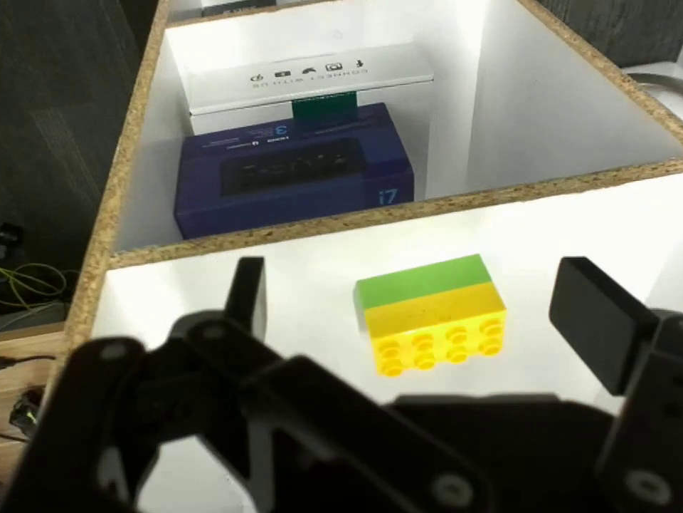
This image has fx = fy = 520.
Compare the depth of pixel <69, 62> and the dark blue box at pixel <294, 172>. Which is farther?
pixel <69, 62>
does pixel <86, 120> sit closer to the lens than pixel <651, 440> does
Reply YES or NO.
NO
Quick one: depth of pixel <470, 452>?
8.0 cm from the camera.
